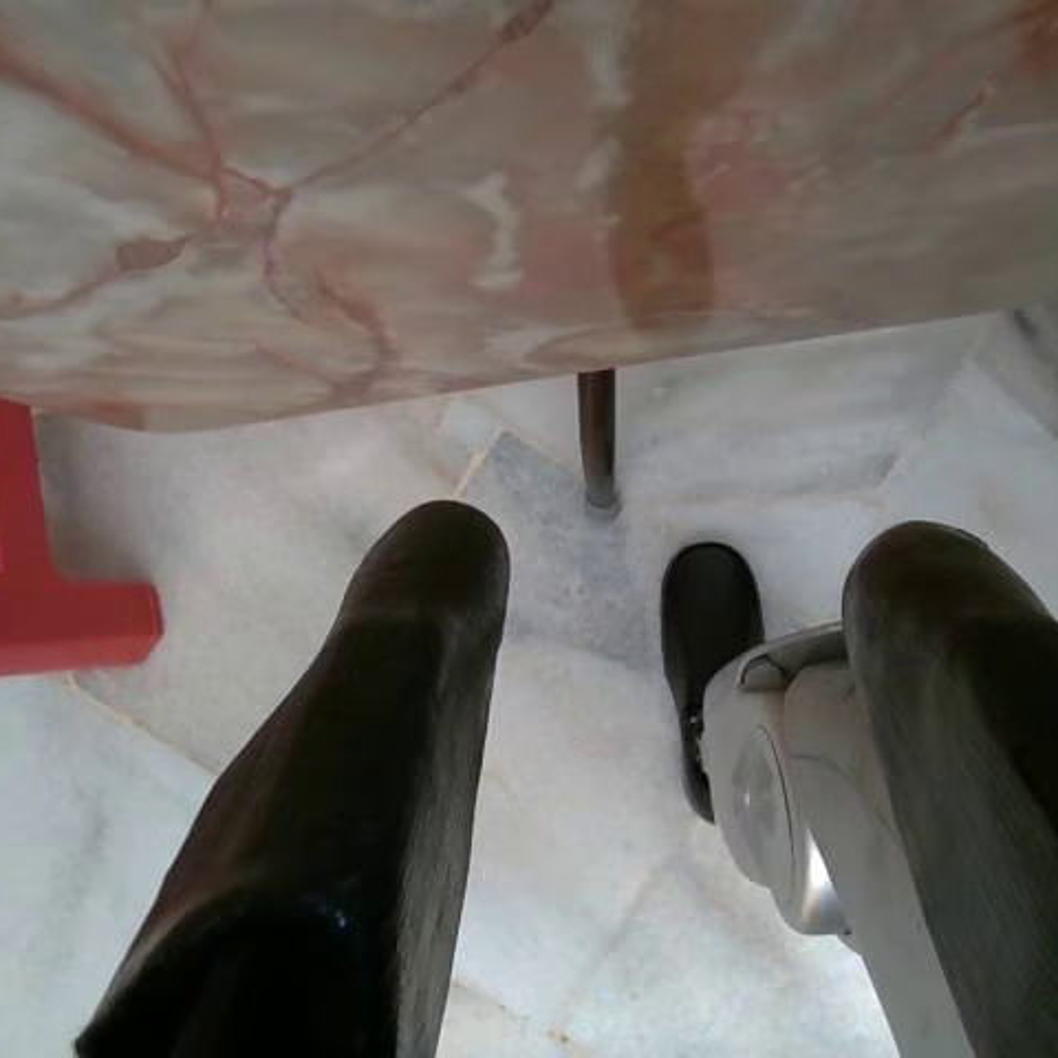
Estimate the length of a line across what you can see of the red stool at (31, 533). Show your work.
Real size ≈ 15.9 cm
Endpoints: (31, 426), (31, 671)
Size in pixels = 671 − 426 = 245 px
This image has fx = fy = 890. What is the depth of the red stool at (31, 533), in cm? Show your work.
Depth = focal length × real size / size in pixels = 890 × 15.9 / 245 = 57.8 cm
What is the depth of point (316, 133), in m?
0.165
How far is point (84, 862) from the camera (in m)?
0.683
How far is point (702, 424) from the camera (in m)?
0.647
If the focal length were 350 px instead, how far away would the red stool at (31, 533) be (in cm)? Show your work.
Depth = focal length × real size / size in pixels = 350 × 15.9 / 245 = 22.7 cm
